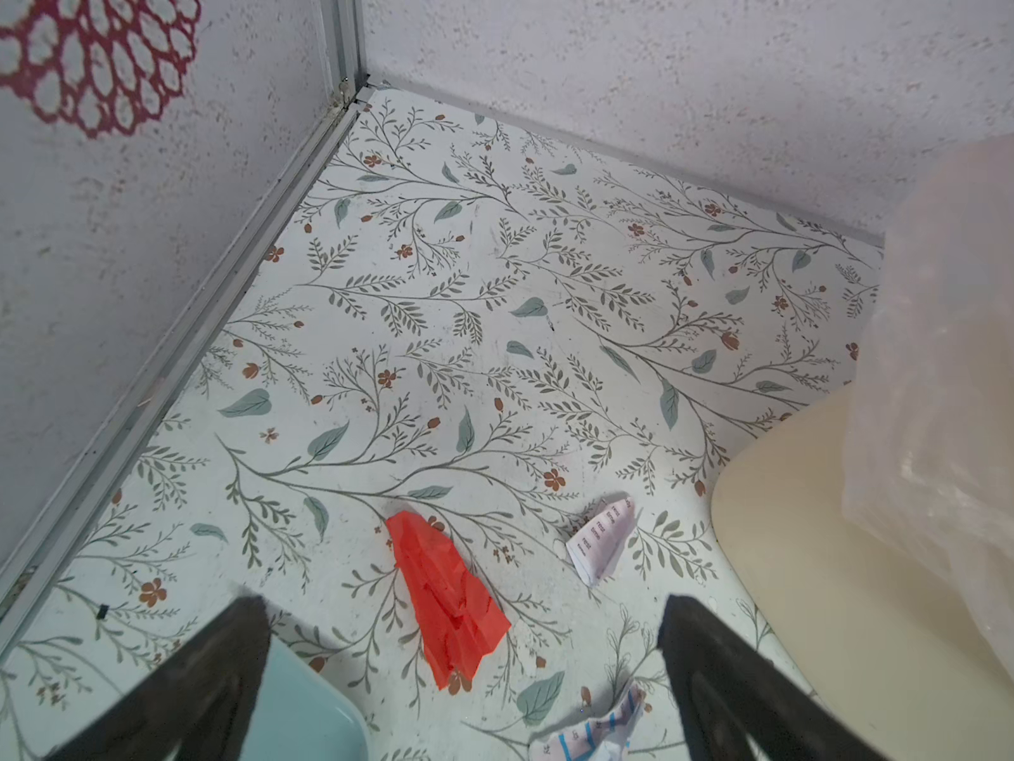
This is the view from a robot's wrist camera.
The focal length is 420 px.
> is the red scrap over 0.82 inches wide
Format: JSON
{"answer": true}
